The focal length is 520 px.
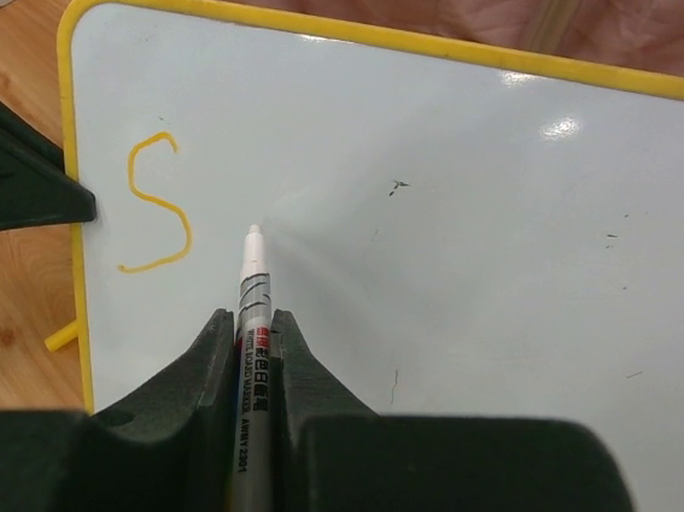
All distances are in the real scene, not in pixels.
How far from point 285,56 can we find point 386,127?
0.138ft

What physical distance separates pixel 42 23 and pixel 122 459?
0.610 m

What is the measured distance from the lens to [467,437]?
3.6cm

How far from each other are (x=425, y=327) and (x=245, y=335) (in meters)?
0.102

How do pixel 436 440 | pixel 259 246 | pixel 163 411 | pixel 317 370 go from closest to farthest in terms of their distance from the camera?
pixel 436 440 → pixel 163 411 → pixel 317 370 → pixel 259 246

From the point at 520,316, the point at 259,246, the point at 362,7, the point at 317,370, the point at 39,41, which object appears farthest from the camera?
the point at 39,41

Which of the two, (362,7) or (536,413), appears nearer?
(536,413)

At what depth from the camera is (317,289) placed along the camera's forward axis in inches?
8.34

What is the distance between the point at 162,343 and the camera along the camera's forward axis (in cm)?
24.1

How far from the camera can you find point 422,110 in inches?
6.88

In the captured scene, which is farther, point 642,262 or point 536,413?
point 536,413

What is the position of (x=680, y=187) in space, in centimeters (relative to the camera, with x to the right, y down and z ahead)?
(10.3, -2.1, 17.2)

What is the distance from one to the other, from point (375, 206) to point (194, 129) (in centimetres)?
7.4

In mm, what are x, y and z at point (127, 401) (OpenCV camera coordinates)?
(-35, 24, 81)

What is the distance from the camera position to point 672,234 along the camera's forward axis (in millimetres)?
178

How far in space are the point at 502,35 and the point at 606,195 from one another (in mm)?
233

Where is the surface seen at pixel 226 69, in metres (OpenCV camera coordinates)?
(-0.041, -0.066, 0.179)

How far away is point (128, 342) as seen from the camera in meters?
0.245

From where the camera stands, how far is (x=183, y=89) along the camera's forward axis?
185 millimetres

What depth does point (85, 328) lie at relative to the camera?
0.245m

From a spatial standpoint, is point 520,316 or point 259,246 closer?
point 259,246

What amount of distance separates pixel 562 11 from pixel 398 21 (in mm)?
111

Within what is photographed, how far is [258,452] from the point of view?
0.093 metres
